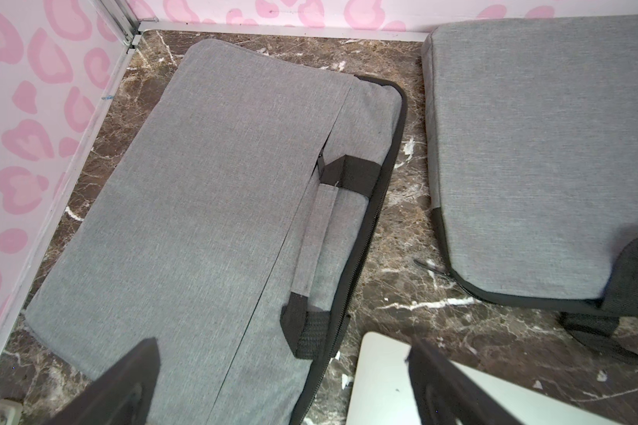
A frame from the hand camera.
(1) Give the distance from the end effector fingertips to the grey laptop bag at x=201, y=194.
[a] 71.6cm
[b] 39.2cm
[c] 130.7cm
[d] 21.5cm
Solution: d
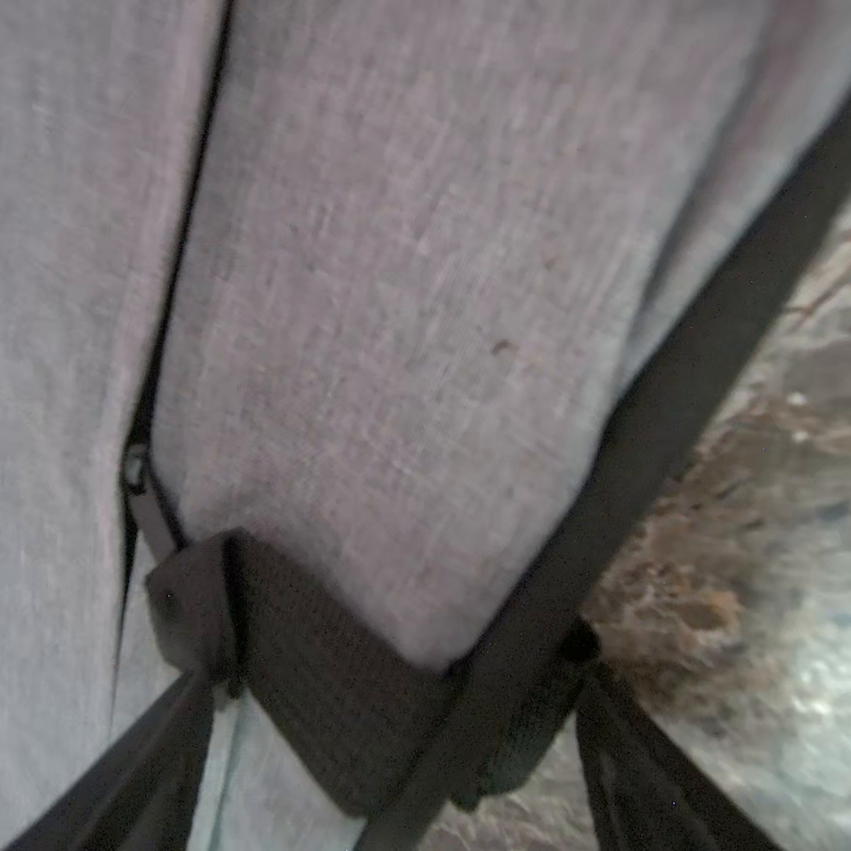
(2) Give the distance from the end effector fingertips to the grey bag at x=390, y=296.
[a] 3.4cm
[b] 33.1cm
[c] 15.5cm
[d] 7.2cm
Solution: d
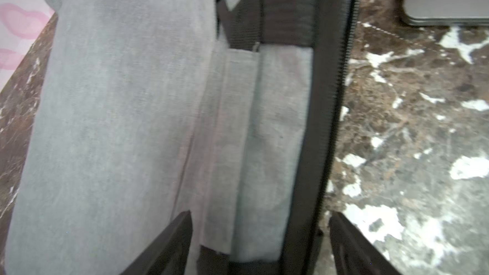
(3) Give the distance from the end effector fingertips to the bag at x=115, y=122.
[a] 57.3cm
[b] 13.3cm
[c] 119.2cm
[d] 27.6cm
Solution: b
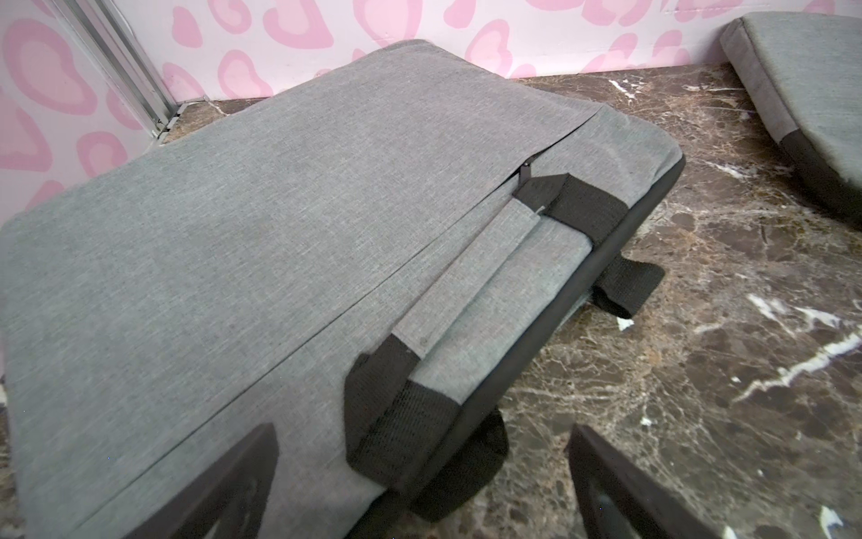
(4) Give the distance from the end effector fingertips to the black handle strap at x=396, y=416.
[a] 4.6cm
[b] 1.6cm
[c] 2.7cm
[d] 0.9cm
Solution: c
